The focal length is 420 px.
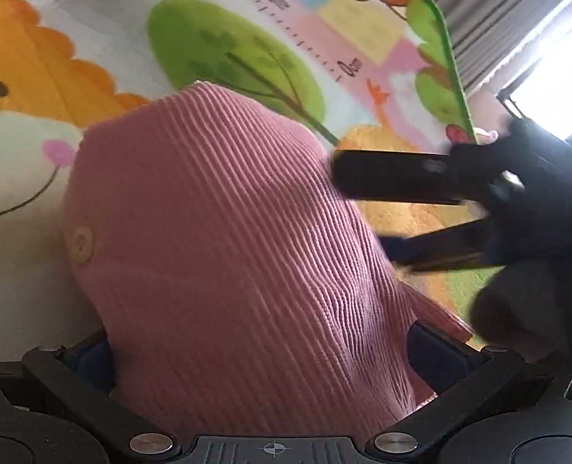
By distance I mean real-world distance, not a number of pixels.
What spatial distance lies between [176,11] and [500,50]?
194.4 centimetres

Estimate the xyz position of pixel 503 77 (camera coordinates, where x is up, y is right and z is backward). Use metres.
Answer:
(0.776, 1.111, -1.803)

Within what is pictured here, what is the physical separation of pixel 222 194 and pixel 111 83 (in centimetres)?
16.3

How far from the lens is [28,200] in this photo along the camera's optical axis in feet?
0.490

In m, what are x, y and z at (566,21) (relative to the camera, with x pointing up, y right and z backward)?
(1.028, 1.397, -1.514)

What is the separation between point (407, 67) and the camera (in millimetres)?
453

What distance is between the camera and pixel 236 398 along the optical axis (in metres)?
0.102

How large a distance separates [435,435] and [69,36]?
28.4cm

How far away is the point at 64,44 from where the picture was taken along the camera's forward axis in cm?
21.8

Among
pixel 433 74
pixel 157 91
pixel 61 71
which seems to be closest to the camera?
pixel 61 71

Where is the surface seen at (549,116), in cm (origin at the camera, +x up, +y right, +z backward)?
(59.2, 137.5, -179.4)

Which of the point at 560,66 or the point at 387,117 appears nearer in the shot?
the point at 387,117

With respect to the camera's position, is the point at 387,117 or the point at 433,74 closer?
the point at 387,117

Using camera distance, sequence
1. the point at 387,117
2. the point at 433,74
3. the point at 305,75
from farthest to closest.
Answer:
the point at 433,74
the point at 387,117
the point at 305,75

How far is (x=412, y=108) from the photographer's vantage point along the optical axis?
42.2 cm

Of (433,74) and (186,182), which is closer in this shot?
(186,182)

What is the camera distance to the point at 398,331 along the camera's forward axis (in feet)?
0.431

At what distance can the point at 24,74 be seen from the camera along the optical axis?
0.184m

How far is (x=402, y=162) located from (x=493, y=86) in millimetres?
2137

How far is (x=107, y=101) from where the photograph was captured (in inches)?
8.55

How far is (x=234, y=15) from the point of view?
1.055 feet

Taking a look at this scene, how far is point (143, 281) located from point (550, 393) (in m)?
0.104

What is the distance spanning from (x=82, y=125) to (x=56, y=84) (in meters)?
0.034
